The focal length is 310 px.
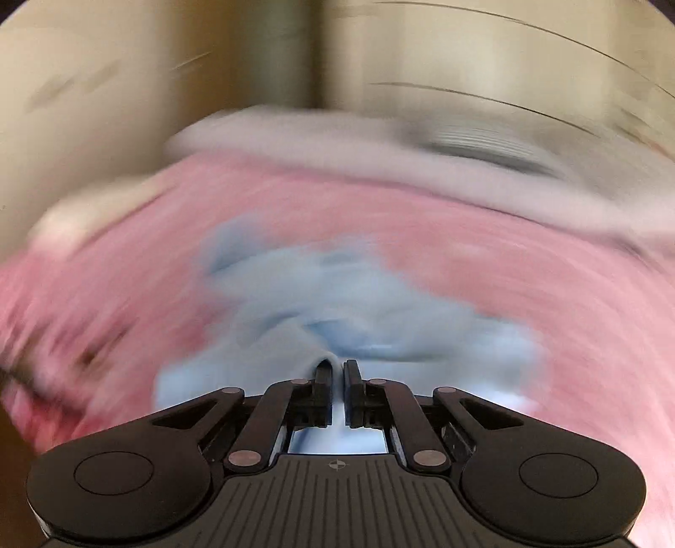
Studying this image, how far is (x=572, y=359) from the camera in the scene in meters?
0.30

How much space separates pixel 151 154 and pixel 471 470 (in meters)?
1.89

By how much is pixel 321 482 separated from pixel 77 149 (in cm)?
173.2

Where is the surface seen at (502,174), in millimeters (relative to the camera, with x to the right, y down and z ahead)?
(396, -284, 620)

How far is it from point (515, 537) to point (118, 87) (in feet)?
6.11

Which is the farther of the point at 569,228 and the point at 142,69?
the point at 142,69

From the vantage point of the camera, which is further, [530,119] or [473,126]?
[530,119]

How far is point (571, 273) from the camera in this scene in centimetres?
43.3

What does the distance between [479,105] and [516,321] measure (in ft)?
6.16

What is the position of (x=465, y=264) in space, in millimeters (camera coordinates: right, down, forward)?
(198, -48, 443)

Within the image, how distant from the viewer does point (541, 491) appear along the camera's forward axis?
42 mm

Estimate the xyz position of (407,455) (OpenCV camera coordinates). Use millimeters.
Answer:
(16, 34, 60)

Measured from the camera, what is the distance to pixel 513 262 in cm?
45.1

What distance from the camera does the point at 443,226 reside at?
21.00 inches

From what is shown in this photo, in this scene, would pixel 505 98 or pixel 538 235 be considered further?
pixel 505 98

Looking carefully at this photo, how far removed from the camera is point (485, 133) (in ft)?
2.27

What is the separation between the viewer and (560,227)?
0.57 metres

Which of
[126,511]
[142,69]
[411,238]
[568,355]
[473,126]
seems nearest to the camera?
[126,511]

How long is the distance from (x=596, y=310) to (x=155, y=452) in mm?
541

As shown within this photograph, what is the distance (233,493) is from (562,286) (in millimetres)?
527

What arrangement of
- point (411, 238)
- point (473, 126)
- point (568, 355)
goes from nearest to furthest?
point (568, 355) < point (411, 238) < point (473, 126)

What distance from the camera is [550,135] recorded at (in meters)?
1.44

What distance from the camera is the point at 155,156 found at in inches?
56.86
